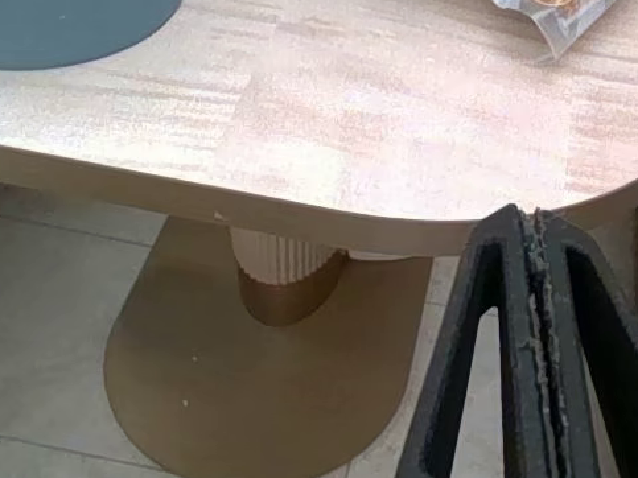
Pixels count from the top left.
**Question:** Okay, how far behind the spot at (556, 110) does the spot at (127, 234) sit (cm)?
**Answer:** 89.9cm

**Question:** Depth reading at the spot at (350, 308) (cm)?
**Answer:** 113.9cm

**Question:** How far does the spot at (23, 31) lie from the point of view of this shot (cm)?
**Answer:** 34.3cm

**Question:** Please tell me the depth of the spot at (336, 230) as seen from the camera. Answer in cm.
**Answer:** 31.5cm

**Question:** Would you say the spot at (35, 159) sits under 60cm away from the camera?
**Answer:** Yes

**Question:** What is the depth value of the spot at (544, 181) (cm)?
**Answer:** 31.9cm

